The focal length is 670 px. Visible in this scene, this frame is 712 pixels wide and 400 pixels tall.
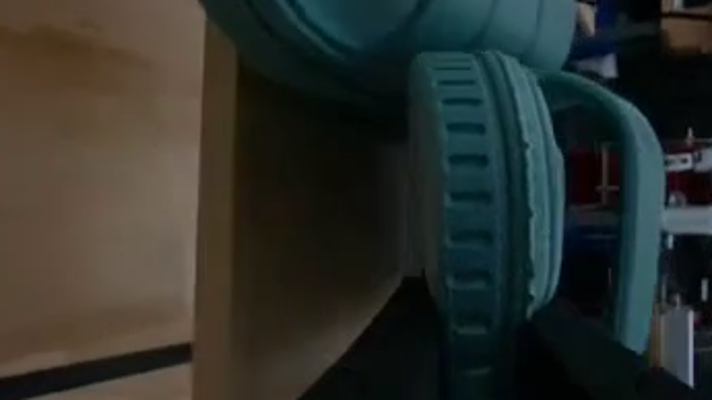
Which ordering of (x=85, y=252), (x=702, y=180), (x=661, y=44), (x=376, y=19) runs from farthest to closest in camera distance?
1. (x=661, y=44)
2. (x=702, y=180)
3. (x=85, y=252)
4. (x=376, y=19)

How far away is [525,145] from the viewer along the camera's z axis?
9.3 centimetres

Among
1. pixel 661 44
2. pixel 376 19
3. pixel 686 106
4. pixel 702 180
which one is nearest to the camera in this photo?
pixel 376 19

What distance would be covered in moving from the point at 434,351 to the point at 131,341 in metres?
0.301

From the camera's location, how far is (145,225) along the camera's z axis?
14.02 inches

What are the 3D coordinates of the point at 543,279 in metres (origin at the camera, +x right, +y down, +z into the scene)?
(0.026, 0.011, 0.091)

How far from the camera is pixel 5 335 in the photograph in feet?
0.943

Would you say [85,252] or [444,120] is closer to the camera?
[444,120]

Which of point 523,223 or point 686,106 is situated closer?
point 523,223

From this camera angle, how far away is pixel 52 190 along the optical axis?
30.7 cm

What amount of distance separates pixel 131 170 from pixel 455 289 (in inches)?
11.33

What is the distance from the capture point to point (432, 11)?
123 millimetres

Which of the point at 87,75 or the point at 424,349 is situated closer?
the point at 424,349

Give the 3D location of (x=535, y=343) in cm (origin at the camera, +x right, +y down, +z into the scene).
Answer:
(2.2, 1.8, 8.2)

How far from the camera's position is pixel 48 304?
305 mm

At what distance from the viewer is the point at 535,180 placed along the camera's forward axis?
92 millimetres

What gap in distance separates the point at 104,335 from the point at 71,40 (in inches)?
5.52

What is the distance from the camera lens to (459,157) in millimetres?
93

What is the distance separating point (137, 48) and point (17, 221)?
0.361 feet

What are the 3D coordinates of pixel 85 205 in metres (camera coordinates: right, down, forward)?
(-0.126, 0.002, 0.323)

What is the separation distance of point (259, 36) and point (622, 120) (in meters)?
0.075

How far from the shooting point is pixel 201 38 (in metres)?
0.396
